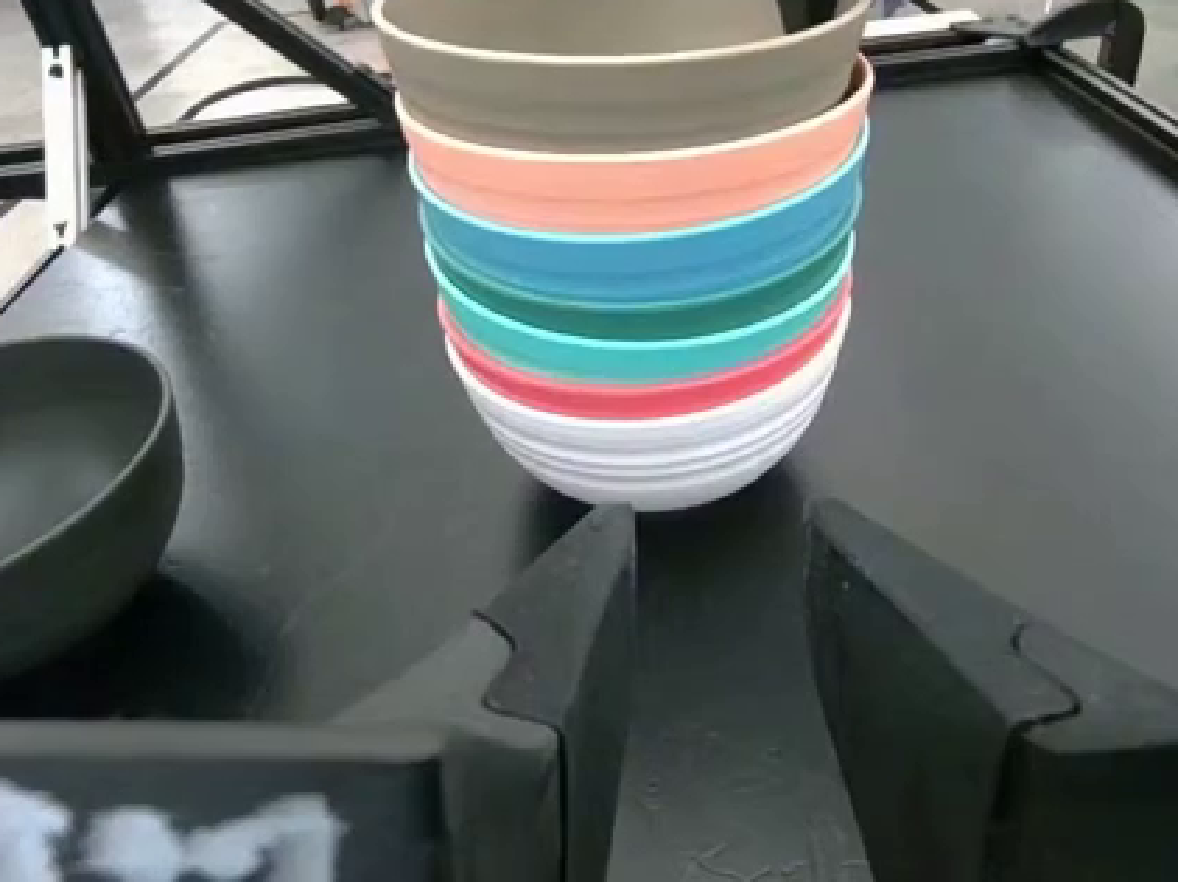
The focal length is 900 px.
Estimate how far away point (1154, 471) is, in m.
0.358
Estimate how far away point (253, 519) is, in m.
0.387
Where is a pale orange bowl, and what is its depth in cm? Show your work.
Position in the image: (684, 186)
Endpoints: (421, 174), (856, 134)
Size in the image = √((856 − 421)² + (174 − 134)²) = 437 px
Actual size ≈ 12.2 cm
Depth = focal length × actual size ÷ size in the image = 900 × 12.2 ÷ 437 = 25.1 cm
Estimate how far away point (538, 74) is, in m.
0.217
